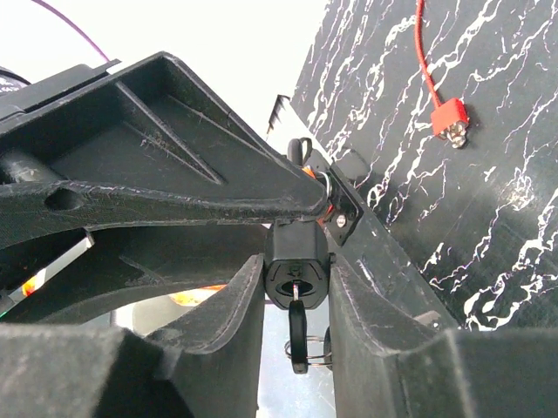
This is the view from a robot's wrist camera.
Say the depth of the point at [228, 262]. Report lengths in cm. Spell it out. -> sixteen centimetres
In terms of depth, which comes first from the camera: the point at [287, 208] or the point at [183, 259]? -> the point at [287, 208]
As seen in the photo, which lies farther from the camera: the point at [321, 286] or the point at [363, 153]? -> the point at [363, 153]
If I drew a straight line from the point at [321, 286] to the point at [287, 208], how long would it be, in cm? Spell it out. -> three centimetres
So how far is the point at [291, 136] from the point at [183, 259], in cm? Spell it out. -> sixty-three centimetres
